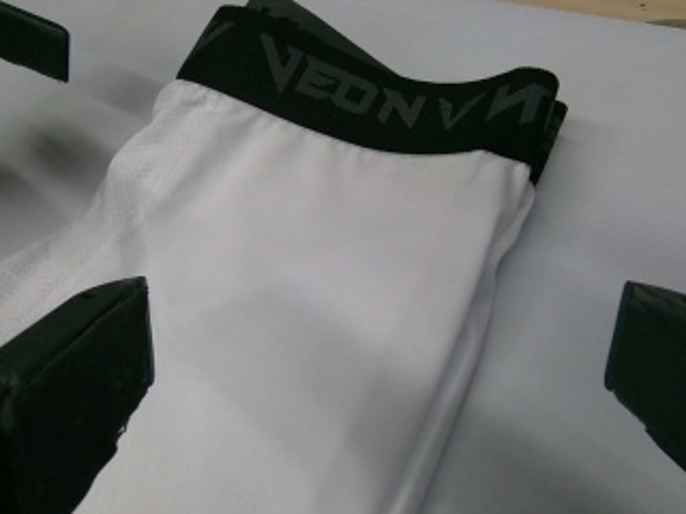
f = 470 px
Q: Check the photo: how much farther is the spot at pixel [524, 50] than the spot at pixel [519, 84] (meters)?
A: 0.053 metres
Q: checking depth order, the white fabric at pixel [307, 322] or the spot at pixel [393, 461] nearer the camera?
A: The spot at pixel [393, 461]
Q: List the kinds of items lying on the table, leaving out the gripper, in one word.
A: Clothing
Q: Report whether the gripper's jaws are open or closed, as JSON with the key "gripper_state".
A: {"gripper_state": "open"}
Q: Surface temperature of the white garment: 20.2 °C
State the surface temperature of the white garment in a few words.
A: 20.2 °C
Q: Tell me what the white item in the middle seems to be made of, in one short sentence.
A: It seems to be made of a smooth, stretchy fabric.
